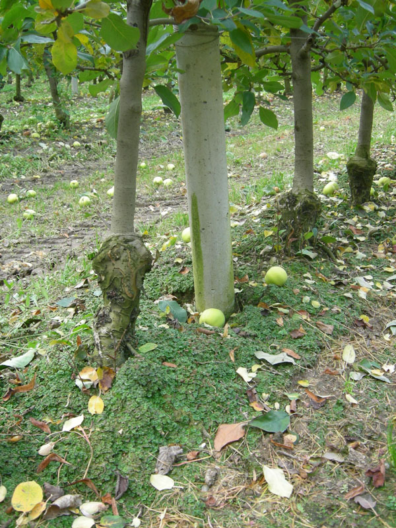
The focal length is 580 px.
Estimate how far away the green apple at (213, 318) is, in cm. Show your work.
Edge pixels: (198, 318), (225, 318)
True size ≈ 8.0 cm
Size in the image = 225 - 198 = 27 px
Depth = focal length * true size / size in the image = 580 * 8.0 / 27 = 171.9 cm
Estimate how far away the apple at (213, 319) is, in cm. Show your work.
Edge pixels: (198, 318), (225, 318)
True size ≈ 8.0 cm
Size in the image = 225 - 198 = 27 px
Depth = focal length * true size / size in the image = 580 * 8.0 / 27 = 171.9 cm
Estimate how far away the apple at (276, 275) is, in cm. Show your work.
Edge pixels: (264, 277), (287, 277)
True size ≈ 7.9 cm
Size in the image = 287 - 264 = 23 px
Depth = focal length * true size / size in the image = 580 * 7.9 / 23 = 199.2 cm
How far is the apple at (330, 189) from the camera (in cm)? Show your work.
Edge pixels: (330, 181), (330, 196)
True size ≈ 6.8 cm
Size in the image = 196 - 181 = 15 px
Depth = focal length * true size / size in the image = 580 * 6.8 / 15 = 262.9 cm
